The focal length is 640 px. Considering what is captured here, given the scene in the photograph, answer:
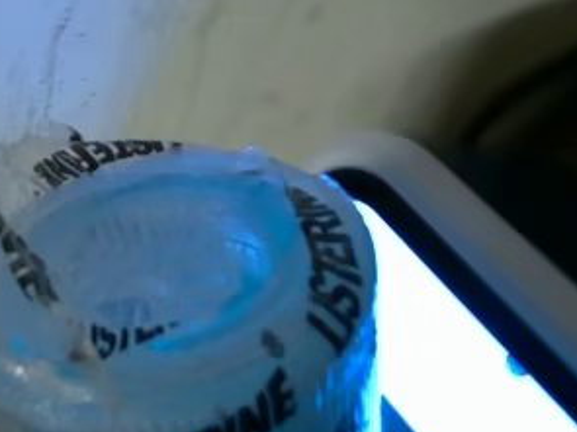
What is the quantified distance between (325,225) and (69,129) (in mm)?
81

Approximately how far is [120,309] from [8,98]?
74 mm

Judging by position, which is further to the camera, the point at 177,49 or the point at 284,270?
the point at 177,49

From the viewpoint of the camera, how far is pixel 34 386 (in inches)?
2.19

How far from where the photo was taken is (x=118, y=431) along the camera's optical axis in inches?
2.12

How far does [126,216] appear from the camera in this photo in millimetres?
70

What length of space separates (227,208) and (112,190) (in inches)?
0.54

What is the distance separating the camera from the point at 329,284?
65mm

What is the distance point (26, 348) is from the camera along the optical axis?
0.058 m

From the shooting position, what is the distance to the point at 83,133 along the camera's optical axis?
13.2 cm

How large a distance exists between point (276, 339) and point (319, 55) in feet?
0.256

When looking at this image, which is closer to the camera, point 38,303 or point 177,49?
point 38,303

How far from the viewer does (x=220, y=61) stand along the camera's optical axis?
0.121 meters

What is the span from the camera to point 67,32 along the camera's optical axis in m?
0.109

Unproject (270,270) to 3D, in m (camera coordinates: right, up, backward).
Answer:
(-0.002, -0.006, -0.066)

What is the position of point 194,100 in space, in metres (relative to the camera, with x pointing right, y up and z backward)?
(-0.019, 0.024, -0.128)

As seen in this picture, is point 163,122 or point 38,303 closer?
point 38,303

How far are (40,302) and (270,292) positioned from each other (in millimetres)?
24

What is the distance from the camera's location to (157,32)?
0.113m

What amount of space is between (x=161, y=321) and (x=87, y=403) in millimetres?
11

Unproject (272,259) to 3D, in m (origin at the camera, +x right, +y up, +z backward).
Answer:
(-0.002, -0.004, -0.067)
